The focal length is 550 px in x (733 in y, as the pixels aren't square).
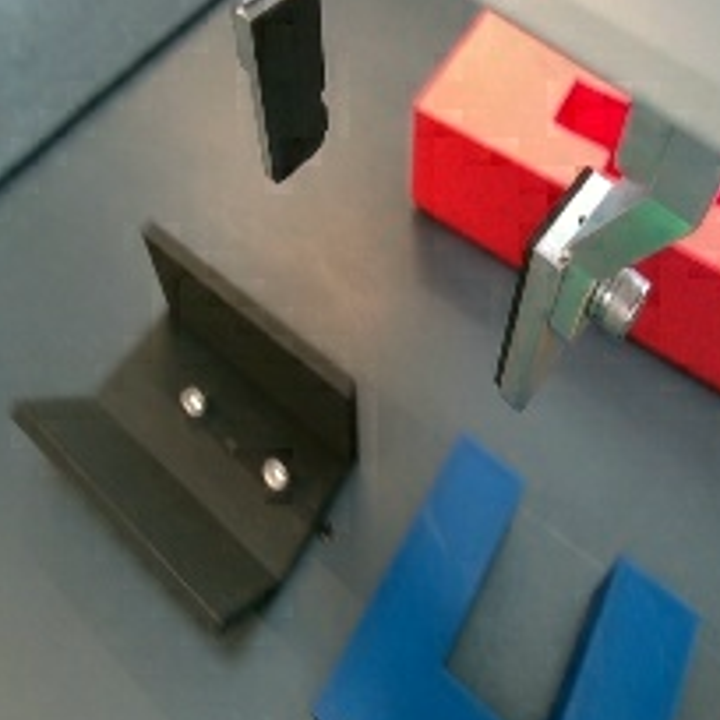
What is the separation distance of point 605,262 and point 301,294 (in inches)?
8.45

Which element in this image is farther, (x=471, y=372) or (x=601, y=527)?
(x=471, y=372)

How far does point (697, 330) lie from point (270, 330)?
0.646 ft

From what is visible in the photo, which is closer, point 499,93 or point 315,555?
point 315,555

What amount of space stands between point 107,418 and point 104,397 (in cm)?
1.3

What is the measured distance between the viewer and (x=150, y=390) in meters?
0.269

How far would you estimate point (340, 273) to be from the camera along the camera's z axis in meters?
0.307

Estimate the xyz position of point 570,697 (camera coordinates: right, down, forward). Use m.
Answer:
(0.072, 0.087, 0.186)

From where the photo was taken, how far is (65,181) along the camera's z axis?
1.136ft

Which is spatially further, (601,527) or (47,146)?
(47,146)

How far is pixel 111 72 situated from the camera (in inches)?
14.97

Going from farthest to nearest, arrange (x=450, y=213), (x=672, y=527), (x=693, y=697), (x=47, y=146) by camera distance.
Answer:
1. (x=47, y=146)
2. (x=450, y=213)
3. (x=672, y=527)
4. (x=693, y=697)

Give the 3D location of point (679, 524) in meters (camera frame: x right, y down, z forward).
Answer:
(0.141, 0.054, 0.239)

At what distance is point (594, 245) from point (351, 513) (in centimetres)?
16.6

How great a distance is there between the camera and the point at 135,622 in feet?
0.748

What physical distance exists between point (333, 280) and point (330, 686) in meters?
0.166

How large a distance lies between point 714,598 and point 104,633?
0.832 ft

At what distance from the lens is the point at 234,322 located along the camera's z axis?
9.63 inches

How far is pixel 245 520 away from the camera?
0.239 m

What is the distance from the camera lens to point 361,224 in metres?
0.323

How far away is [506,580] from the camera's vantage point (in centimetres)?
23.1

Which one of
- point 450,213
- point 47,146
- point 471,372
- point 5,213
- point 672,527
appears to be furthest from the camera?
point 47,146

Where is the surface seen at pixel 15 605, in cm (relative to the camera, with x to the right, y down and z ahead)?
(-14.6, 7.8, 23.3)
